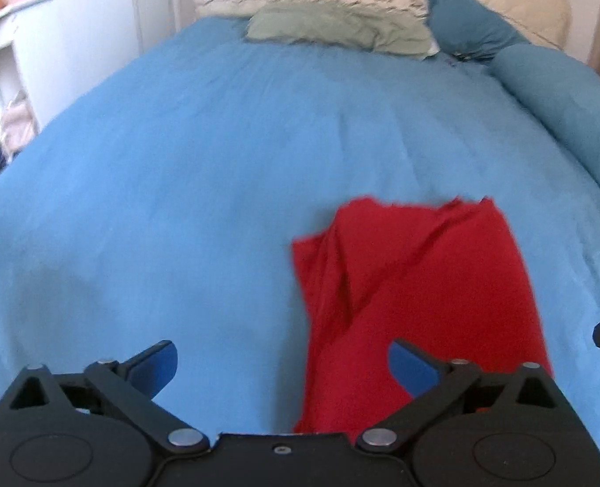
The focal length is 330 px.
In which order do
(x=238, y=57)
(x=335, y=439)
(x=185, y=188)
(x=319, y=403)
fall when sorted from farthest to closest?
(x=238, y=57), (x=185, y=188), (x=319, y=403), (x=335, y=439)

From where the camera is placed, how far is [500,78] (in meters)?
0.851

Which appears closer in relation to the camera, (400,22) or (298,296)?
(298,296)

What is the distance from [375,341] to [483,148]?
1.513 feet

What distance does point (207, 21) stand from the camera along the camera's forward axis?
3.545ft

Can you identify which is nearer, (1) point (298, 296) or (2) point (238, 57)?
(1) point (298, 296)

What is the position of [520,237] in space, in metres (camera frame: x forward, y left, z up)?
(0.350, -0.280, 0.013)

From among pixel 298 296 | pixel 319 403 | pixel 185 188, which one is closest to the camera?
pixel 319 403

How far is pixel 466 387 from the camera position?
0.078 m

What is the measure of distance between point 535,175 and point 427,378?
21.79 inches

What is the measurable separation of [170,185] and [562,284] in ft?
1.608

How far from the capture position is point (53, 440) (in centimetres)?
4.4

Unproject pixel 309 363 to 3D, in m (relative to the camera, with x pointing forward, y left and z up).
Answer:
(0.227, -0.007, -0.087)

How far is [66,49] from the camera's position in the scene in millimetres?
627

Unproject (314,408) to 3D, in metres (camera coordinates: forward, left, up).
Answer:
(0.202, -0.011, -0.111)

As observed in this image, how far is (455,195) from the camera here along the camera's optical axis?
396mm

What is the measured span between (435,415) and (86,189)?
428 millimetres

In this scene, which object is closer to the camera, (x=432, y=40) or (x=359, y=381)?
(x=359, y=381)

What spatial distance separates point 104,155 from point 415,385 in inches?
18.58

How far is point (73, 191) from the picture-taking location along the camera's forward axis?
34.5 centimetres

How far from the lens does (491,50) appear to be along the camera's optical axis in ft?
3.218

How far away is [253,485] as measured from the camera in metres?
0.045

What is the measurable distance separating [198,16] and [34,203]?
1313 millimetres
